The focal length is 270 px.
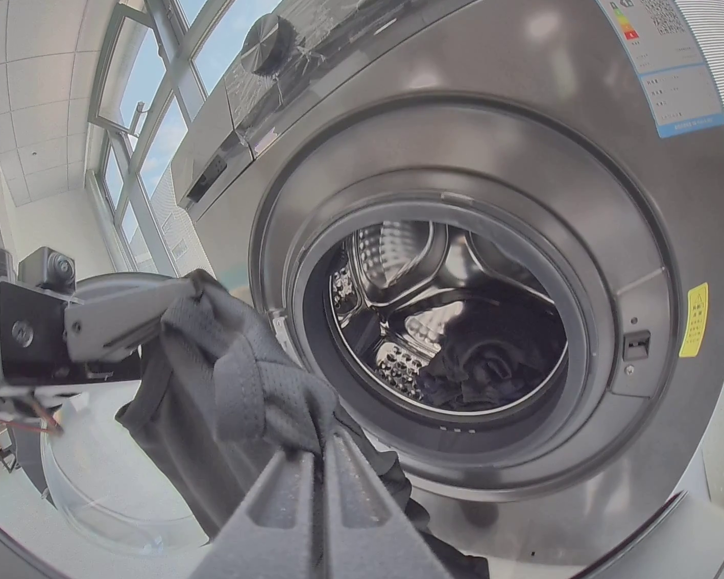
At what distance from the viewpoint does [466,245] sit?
18.02 inches

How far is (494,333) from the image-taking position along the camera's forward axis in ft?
1.113

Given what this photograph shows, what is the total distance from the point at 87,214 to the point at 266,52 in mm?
4398

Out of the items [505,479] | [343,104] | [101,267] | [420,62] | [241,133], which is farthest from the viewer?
[101,267]

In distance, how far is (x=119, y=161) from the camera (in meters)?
1.842

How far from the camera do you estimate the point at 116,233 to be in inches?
101.77

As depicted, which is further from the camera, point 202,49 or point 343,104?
point 202,49

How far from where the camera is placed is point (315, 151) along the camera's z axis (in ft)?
0.706

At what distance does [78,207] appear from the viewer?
228.2 cm

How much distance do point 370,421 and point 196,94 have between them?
1.815 m

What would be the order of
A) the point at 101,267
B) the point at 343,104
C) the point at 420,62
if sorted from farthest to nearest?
1. the point at 101,267
2. the point at 343,104
3. the point at 420,62

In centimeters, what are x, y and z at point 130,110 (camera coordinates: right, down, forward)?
(-201.1, -166.0, 151.5)

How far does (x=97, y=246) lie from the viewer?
246.6 centimetres

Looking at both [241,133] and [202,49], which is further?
[202,49]

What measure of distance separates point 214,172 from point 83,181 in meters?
4.482

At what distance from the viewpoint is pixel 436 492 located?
32.6 cm

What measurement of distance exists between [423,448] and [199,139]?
49.2 cm

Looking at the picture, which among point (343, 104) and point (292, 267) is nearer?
point (343, 104)

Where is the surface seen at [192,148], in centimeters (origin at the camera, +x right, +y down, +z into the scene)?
(-22.2, -19.4, 28.3)

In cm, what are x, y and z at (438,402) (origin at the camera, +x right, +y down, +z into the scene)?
(11.8, 16.7, 38.1)

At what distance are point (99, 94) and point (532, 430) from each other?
127.05 inches

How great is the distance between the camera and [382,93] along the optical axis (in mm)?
163

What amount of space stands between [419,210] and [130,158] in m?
3.191
